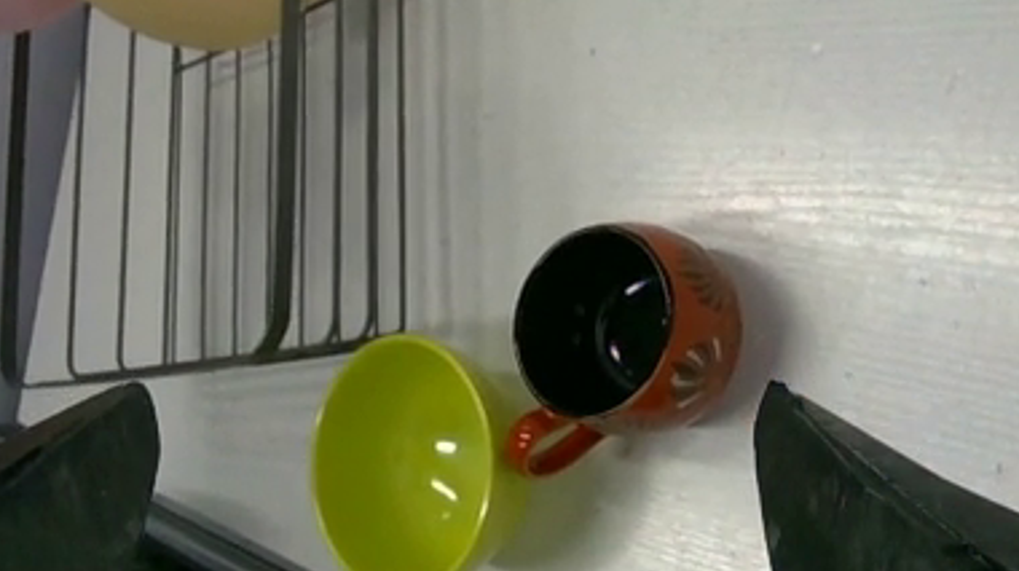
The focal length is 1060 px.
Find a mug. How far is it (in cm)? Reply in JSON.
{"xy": [631, 312], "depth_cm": 42.7}
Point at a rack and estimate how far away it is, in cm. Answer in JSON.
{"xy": [237, 239], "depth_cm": 64.4}
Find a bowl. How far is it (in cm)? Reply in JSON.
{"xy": [416, 494], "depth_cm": 48.4}
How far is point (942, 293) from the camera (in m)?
0.36
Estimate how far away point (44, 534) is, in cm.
11.2
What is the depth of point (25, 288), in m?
0.83
